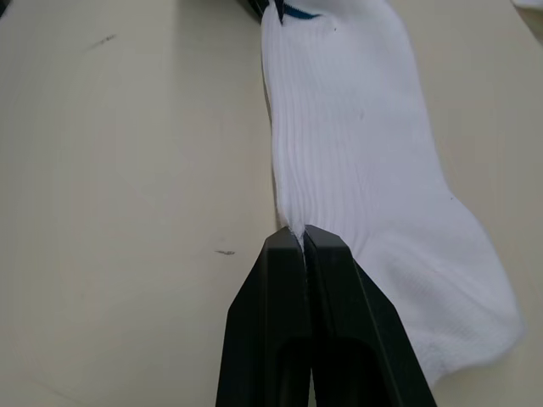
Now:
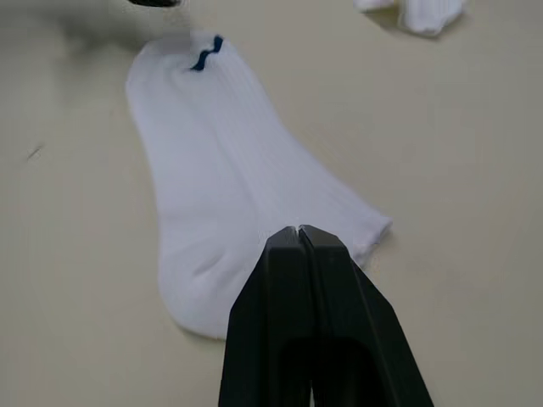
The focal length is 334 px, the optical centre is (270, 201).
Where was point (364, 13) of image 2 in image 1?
[518, 9]
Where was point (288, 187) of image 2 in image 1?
[380, 188]
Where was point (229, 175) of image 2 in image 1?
[317, 147]
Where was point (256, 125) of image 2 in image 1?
[361, 97]
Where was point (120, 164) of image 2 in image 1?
[196, 84]
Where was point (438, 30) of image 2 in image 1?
out of view
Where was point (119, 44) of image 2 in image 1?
out of view
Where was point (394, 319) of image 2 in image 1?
on the gripper
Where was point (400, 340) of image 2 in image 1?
on the gripper
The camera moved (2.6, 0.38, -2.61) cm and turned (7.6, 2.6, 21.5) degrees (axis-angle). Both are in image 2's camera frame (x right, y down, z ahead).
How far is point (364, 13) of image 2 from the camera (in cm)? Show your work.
Same point in image 1: (518, 9)
Lens distortion: small
Without the rotation = (518, 9) rotated by (-7.6, -2.6, -21.5) degrees = (408, 2)
Shift in x = 408 - 364 = 44 px
Pixels from centre = 408 - 270 = 138 px
Depth = (focal length · move right - pixels from centre · move ahead) / shift = (334 · 2.6 - 138 · (-2.61)) / 44 = (868.4 - (-360.18)) / 44 = 1228.58 / 44 = 27.9 cm
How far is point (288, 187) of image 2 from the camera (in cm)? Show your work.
Same point in image 1: (380, 188)
Lens distortion: small
Without the rotation = (380, 188) rotated by (-7.6, -2.6, -21.5) degrees = (359, 195)
Shift in x = 359 - 288 = 71 px
Pixels from centre = 359 - 270 = 89 px
Depth = (focal length · move right - pixels from centre · move ahead) / shift = (334 · 2.6 - 89 · (-2.61)) / 71 = (868.4 - (-232.29)) / 71 = 1100.69 / 71 = 15.5 cm
